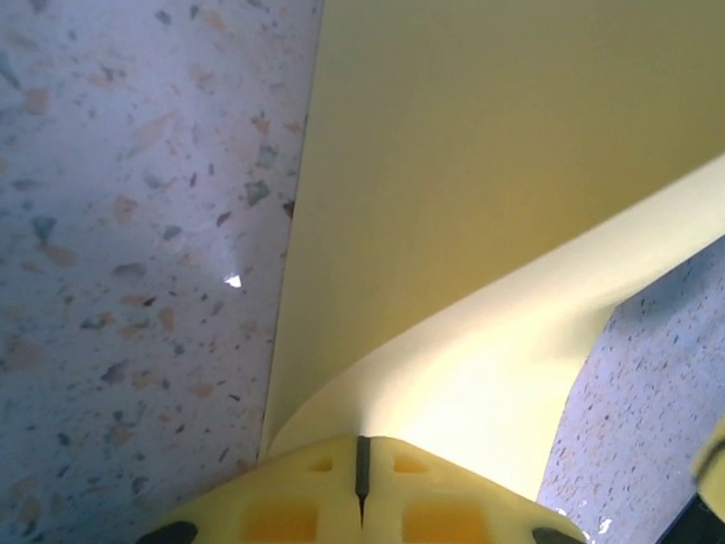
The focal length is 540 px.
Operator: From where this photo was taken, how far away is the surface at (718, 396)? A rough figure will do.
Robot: 27 cm
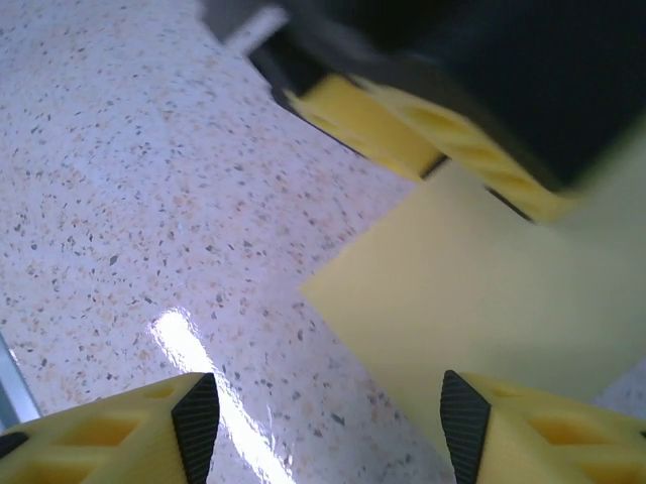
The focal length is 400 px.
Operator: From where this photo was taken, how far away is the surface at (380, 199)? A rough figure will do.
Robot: 17 cm
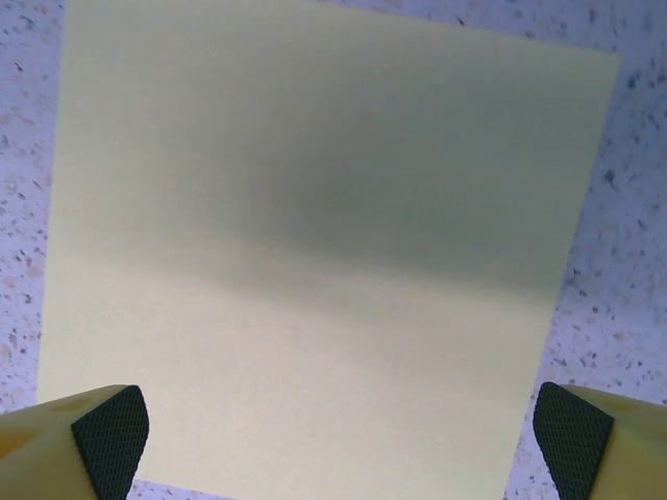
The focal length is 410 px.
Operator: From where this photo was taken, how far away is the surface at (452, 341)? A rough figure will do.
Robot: 15 cm
